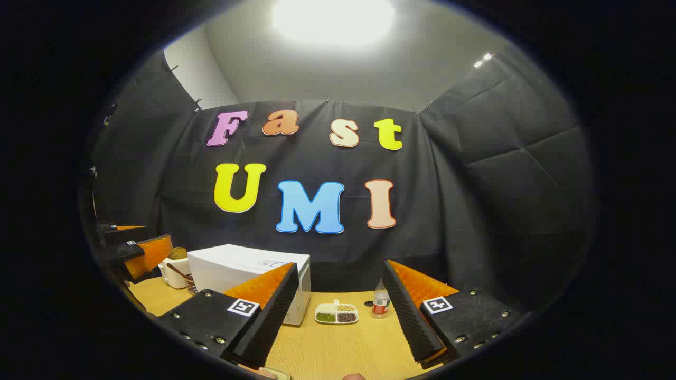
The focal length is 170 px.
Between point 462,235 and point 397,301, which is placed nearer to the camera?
point 397,301

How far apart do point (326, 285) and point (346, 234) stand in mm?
326

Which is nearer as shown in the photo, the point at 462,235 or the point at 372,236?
the point at 462,235

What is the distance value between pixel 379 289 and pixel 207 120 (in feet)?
5.38

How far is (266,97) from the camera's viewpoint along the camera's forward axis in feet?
6.93

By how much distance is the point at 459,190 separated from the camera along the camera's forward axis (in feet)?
2.06

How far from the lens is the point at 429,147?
0.85 metres

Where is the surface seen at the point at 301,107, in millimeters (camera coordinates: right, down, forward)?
(-254, -682, 1017)

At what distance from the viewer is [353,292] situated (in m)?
0.74

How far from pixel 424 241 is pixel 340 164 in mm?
651

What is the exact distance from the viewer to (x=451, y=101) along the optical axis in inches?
23.37

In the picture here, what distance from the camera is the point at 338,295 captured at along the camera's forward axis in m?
0.64

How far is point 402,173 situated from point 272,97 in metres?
2.45

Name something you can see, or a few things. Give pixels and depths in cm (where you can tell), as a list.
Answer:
- microwave [237, 269]
- small bottle [378, 302]: 43.9 cm

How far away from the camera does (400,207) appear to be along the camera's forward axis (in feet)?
2.79

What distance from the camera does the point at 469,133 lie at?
0.52 m

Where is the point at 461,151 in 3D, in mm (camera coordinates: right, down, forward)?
(544, -211, 581)

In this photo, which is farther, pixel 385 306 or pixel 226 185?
pixel 226 185
